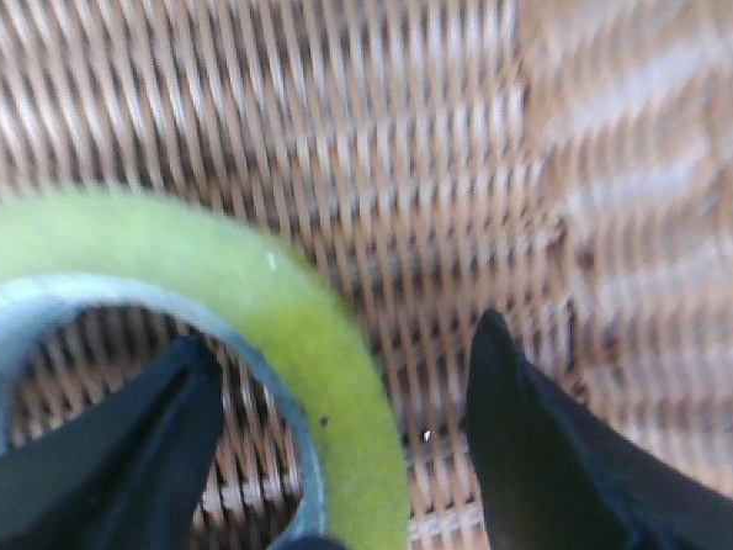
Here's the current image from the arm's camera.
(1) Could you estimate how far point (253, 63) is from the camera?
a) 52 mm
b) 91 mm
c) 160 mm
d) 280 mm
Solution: c)
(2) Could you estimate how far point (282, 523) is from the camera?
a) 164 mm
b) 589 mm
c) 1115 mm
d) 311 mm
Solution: a)
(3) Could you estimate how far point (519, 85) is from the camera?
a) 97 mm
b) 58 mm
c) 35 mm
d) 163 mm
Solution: d)
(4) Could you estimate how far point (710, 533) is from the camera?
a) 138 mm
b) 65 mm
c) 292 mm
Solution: b)
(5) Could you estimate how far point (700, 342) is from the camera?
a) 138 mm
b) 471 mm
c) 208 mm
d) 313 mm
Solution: a)
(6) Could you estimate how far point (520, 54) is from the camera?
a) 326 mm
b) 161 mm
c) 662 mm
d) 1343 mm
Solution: b)
